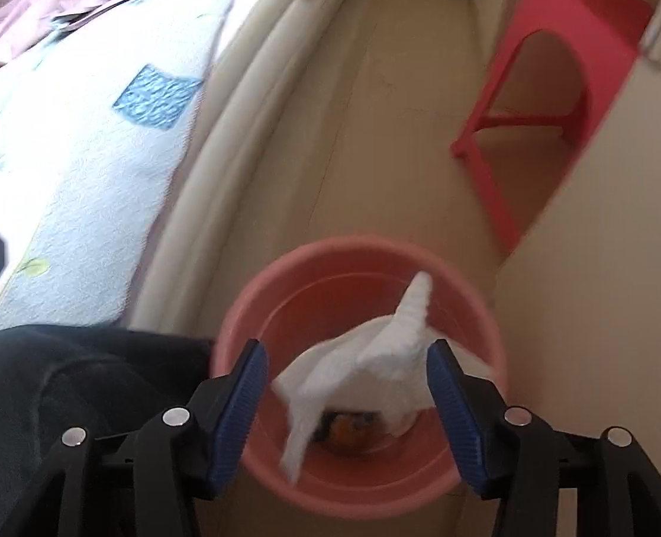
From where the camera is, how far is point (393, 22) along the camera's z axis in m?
0.994

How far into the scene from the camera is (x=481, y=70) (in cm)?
87.3

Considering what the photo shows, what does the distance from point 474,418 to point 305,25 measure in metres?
0.838

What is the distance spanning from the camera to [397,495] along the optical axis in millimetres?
263

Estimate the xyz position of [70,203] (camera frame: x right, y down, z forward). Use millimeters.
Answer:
(-282, -66, 316)

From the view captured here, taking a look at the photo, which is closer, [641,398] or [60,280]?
[641,398]

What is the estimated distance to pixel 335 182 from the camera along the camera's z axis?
2.411ft

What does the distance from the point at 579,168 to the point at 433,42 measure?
0.909 metres

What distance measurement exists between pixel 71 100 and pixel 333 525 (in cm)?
74.7

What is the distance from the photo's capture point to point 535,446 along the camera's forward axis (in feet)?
0.203

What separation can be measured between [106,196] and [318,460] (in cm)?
40.2

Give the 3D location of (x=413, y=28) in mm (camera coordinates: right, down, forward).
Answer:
(265, -781, 977)

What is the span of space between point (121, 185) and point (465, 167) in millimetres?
665

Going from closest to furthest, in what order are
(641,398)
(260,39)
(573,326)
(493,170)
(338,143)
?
1. (641,398)
2. (573,326)
3. (260,39)
4. (493,170)
5. (338,143)

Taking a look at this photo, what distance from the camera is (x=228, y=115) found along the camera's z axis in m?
0.479

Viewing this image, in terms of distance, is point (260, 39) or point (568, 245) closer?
point (568, 245)

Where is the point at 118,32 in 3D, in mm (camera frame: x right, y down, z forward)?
(-320, -342, 386)

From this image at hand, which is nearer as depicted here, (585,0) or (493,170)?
(585,0)

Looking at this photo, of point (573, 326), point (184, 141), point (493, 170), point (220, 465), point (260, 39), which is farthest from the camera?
point (493, 170)

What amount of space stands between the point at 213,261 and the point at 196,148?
217mm

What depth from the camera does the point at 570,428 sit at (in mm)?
229

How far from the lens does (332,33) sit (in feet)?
3.198

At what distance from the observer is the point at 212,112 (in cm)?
42.1
